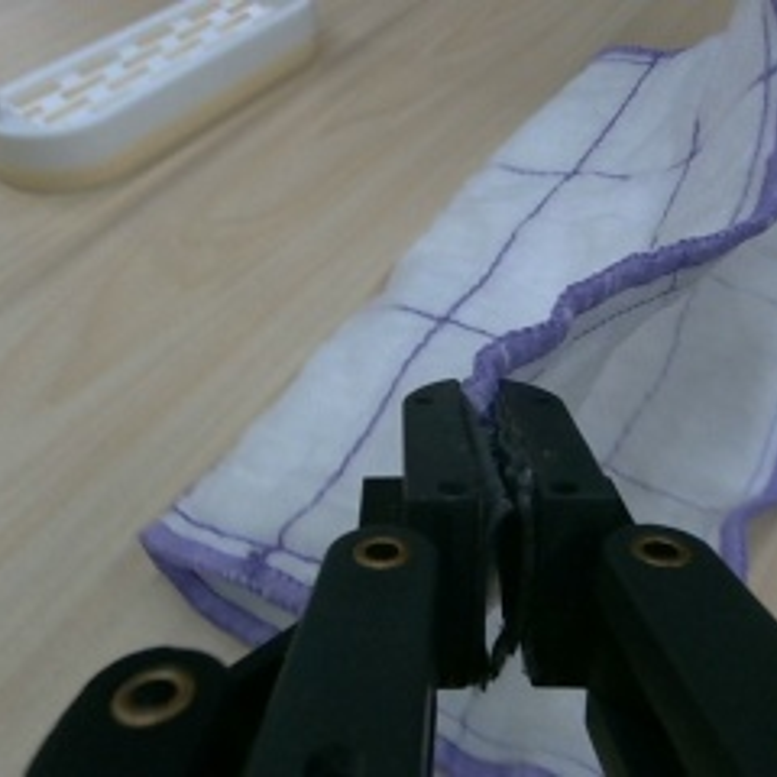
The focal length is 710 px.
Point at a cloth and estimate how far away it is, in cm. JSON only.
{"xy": [694, 344], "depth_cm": 22.8}
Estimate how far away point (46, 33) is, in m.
0.340
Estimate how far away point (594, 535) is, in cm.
7.6
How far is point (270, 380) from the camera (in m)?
0.213
